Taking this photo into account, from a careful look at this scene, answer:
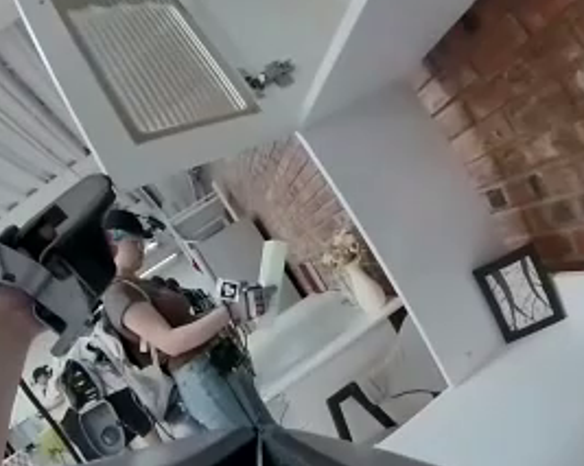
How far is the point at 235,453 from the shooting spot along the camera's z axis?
85 millimetres

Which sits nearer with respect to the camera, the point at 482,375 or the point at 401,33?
the point at 401,33

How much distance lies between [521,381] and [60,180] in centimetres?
357.6

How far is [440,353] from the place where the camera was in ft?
1.671

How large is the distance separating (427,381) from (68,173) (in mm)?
3348

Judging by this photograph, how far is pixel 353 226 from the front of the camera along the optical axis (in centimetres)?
126.2

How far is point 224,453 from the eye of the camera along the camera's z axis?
0.267 ft

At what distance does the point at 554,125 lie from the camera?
0.439 metres

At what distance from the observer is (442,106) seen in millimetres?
614

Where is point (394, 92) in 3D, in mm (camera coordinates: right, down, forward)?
(181, -247, 560)

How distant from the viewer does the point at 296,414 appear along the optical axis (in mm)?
988

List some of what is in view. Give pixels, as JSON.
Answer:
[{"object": "door", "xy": [136, 33]}]

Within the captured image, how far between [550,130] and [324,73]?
37.1 cm

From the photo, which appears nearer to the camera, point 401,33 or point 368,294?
point 401,33

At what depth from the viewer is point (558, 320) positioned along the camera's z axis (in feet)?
1.597

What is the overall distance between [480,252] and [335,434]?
0.791 meters

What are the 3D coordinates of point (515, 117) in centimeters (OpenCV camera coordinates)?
(36.9, -19.8, 49.3)

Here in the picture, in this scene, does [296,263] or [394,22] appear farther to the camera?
[296,263]
